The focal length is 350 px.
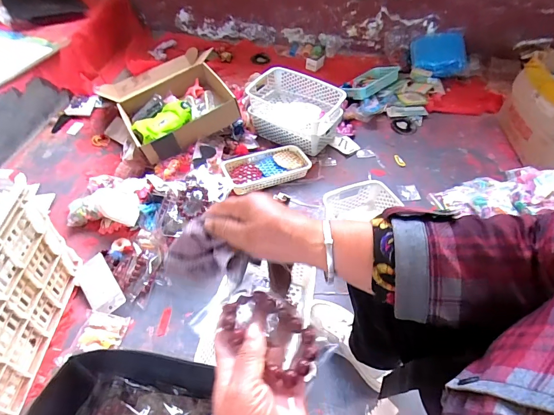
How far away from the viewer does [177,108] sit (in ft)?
3.785

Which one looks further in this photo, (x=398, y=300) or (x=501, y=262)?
(x=398, y=300)

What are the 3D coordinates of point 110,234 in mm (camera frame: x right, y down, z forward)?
(-458, 75, 963)

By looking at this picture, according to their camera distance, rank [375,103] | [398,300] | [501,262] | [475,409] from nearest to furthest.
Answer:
1. [475,409]
2. [501,262]
3. [398,300]
4. [375,103]

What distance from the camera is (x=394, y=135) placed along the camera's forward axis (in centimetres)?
132.1

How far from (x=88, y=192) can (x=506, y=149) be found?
4.779 feet

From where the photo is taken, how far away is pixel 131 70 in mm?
1508

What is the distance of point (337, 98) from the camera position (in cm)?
117.9

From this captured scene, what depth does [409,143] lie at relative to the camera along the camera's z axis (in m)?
1.284

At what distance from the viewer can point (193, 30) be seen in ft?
6.063

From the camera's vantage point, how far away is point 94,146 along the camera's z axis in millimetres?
1207

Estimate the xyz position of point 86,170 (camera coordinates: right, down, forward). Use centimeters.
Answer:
(-61.3, -12.0, 112.0)

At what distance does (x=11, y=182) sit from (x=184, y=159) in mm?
468

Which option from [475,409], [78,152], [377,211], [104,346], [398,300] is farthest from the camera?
[78,152]

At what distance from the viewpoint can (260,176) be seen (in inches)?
42.56

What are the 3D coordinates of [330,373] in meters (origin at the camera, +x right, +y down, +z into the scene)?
(0.115, 0.357, 0.749)

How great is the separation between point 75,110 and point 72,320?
880 millimetres

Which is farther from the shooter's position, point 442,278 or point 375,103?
point 375,103

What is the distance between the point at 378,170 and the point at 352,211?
22.8 centimetres

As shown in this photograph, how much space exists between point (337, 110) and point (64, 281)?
2.988 feet

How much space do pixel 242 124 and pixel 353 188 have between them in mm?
474

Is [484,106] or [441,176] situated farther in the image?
[484,106]

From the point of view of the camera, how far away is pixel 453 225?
1.056 feet
